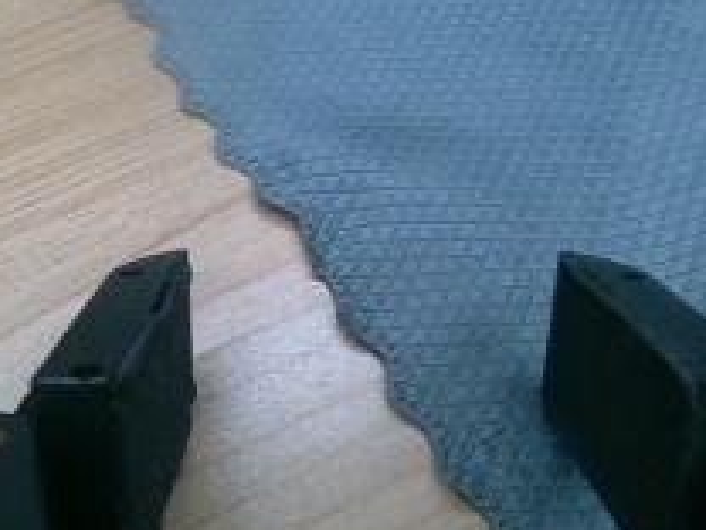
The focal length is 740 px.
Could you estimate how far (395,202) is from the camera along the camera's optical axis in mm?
125

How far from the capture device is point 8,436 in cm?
6.3

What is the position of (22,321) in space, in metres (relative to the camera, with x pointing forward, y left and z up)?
(0.109, 0.051, -0.009)

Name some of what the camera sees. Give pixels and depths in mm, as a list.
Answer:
- cloth (629, 79): 143 mm

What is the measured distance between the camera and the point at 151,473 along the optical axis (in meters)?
0.074

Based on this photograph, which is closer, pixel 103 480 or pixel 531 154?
pixel 103 480

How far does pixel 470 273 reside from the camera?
4.33 inches

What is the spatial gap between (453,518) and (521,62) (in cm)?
8.7

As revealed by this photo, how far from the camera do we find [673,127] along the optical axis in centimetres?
13.6

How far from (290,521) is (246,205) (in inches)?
2.06

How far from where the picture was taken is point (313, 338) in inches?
4.39

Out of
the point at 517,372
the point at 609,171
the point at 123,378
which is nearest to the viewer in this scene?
the point at 123,378

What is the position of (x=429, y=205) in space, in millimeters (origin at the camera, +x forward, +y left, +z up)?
(124, -12, 10)

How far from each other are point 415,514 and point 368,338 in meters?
0.027

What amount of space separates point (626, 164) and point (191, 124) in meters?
0.074

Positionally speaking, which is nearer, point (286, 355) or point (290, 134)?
point (286, 355)

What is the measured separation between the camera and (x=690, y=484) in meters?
0.070

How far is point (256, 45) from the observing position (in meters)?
0.143
